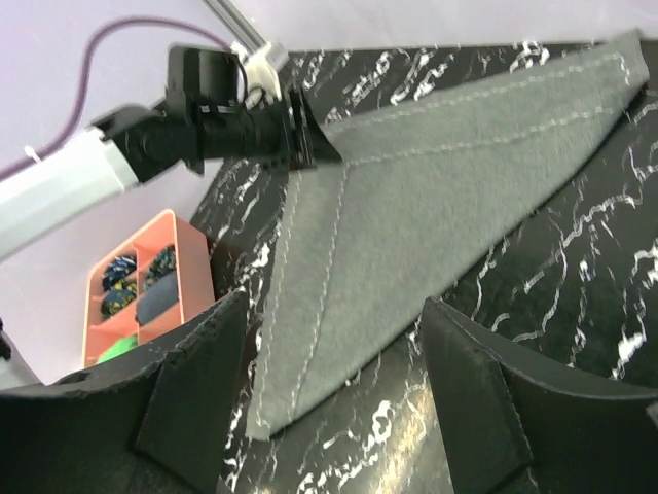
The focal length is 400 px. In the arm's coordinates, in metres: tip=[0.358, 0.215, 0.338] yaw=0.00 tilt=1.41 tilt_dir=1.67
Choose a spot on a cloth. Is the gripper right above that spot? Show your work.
Cloth: pixel (444, 170)
Going straight down, the gripper lands at: (501, 408)
Offset right in the image ≈ -0.011 m
Offset up in the image ≈ 0.293 m
Image right, in the arm's axes = (cos(yaw), sin(yaw)) = (cos(0.00), sin(0.00)) = (1.000, 0.000)
Image up, in the arm's axes = (-sin(yaw), cos(yaw)) = (0.000, 1.000)
Move = offset right · image right + offset up · image up = -0.011 · (1.000, 0.000) + 0.293 · (0.000, 1.000) = (-0.011, 0.293) m
New position = tip + move = (0.358, 0.215) + (-0.011, 0.293) = (0.347, 0.508) m
Distance to move = √((-0.011)² + 0.293²) = 0.293 m
Lined up (within 0.02 m)? 0.293 ≥ 0.02, so no
